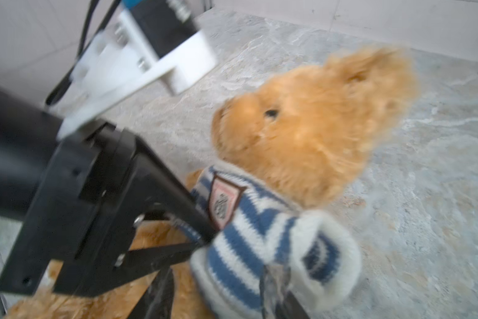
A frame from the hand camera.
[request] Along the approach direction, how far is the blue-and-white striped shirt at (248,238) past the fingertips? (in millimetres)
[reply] 26 millimetres
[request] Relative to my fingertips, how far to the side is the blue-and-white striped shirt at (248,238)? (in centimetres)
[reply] 2.1 centimetres right
